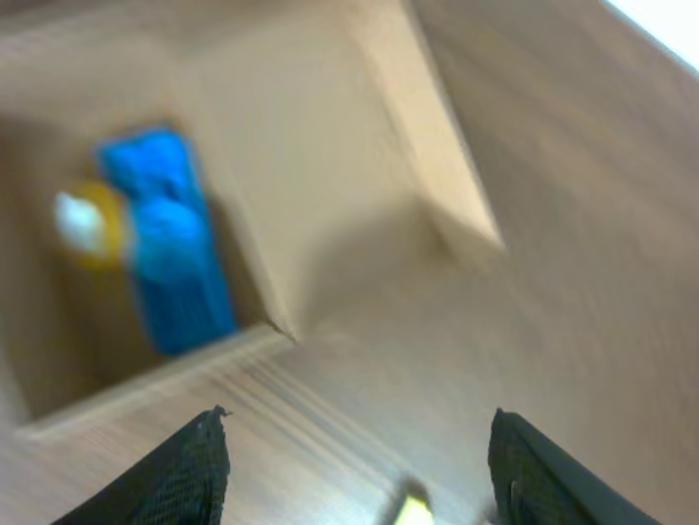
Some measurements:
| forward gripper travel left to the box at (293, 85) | 27.7 cm. |
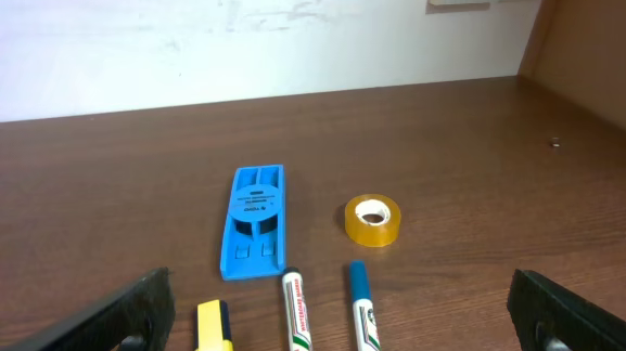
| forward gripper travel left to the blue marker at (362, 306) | 12.0 cm. |
